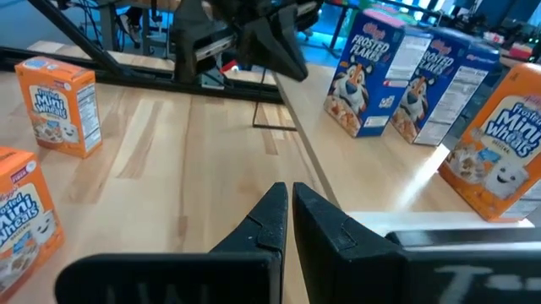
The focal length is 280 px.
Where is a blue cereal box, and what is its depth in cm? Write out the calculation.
Location: (459, 60)
Endpoints: (421, 144), (468, 36)
Size in pixels = sqrt((468 - 421)^2 + (144 - 36)^2) = 118 px
Actual size: about 12.3 cm
Distance = focal length * actual size / size in pixels = 280 * 12.3 / 118 = 29.2 cm
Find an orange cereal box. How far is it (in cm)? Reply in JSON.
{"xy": [491, 167], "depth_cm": 24.0}
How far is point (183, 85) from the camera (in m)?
0.614
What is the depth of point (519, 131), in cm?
22.2
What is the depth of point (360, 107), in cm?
30.3
